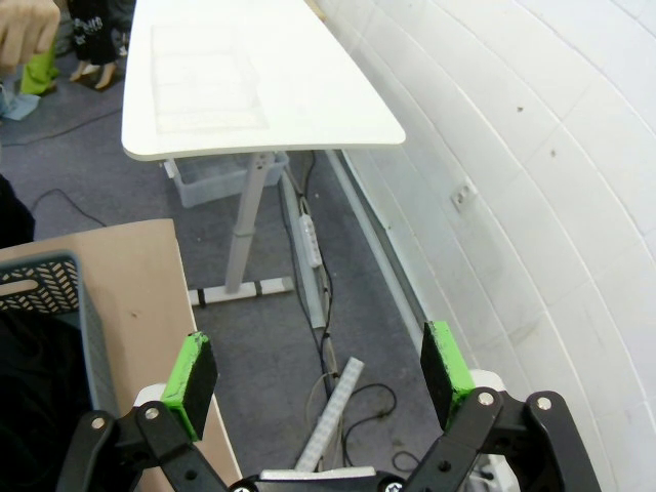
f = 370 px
How much distance separates the camera from the spot at (280, 443) in centimeters?
The depth is 122 cm.
How much distance separates the camera from the spot at (438, 286) in centimeters?
The depth is 153 cm.
How much distance separates the camera from the spot at (313, 15) in centimeters?
The depth is 107 cm.
How much distance separates the camera from the spot at (315, 308) in centimeters?
The depth is 152 cm.
